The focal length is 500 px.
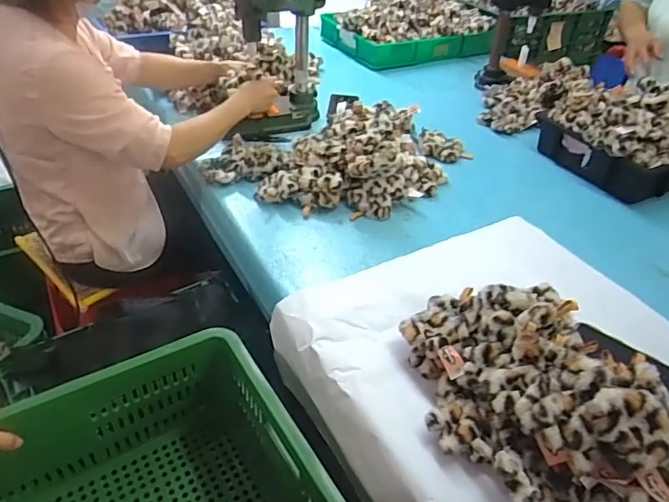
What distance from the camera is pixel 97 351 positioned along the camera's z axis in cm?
82.3

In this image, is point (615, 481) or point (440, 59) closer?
point (615, 481)

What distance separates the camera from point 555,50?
2.130 meters

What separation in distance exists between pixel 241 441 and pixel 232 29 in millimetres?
1102

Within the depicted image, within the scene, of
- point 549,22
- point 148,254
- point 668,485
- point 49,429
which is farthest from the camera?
point 549,22

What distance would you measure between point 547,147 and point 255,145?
713 mm

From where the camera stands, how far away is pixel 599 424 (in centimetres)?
48.5

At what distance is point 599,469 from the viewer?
19.35 inches

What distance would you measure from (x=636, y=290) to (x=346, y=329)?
1.171 metres

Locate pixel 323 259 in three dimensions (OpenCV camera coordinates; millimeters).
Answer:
(-17, 15, 847)

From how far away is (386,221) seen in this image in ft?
3.070

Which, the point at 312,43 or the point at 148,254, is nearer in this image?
the point at 148,254

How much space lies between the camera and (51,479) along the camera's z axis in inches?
29.55

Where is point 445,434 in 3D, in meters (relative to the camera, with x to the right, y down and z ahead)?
(0.127, 0.210, 0.567)

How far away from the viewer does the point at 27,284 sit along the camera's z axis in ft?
4.991

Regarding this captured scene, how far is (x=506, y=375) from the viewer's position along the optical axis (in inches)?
22.12

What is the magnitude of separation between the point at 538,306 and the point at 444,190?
45.3cm

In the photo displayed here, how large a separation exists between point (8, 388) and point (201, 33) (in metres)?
1.023

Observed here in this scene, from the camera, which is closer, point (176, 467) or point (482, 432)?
point (482, 432)

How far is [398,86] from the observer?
1519 millimetres

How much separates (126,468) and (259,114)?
77.2cm

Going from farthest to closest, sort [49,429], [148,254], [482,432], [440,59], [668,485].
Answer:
[440,59] → [148,254] → [49,429] → [482,432] → [668,485]

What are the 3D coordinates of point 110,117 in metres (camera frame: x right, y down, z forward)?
(-0.400, -0.239, 0.929)
